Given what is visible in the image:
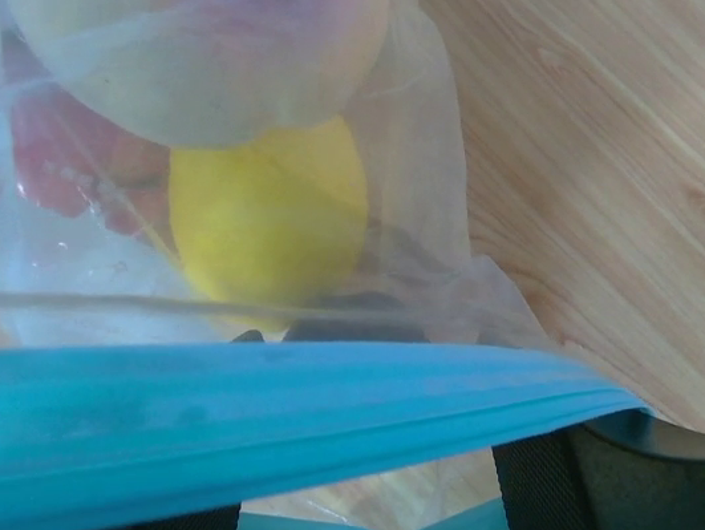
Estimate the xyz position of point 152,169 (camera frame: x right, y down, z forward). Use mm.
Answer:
(-80, -38, 208)

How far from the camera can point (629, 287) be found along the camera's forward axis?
18.4cm

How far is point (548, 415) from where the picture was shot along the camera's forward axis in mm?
84

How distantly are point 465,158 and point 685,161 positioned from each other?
77 millimetres

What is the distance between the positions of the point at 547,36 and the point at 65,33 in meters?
0.185

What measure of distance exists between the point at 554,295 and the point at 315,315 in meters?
0.093

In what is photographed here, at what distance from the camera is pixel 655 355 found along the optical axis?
184 millimetres

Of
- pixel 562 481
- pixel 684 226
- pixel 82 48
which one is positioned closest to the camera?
pixel 562 481

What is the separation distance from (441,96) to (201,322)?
131 mm

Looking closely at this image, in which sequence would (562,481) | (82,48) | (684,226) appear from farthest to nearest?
(82,48) → (684,226) → (562,481)

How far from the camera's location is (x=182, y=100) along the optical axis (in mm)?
199

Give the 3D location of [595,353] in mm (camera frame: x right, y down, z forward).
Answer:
(92, 34, 189)

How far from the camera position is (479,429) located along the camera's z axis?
0.080 meters

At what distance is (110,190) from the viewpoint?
214 mm

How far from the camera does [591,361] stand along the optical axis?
0.190 metres

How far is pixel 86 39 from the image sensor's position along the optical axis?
0.672 ft

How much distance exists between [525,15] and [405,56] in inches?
1.79

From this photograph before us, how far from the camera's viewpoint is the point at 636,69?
176 millimetres

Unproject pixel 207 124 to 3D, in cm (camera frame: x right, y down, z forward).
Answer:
(-5.5, -5.4, 19.9)

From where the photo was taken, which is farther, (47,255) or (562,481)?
(47,255)

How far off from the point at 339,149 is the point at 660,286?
130 millimetres

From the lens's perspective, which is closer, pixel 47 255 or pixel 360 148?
pixel 360 148
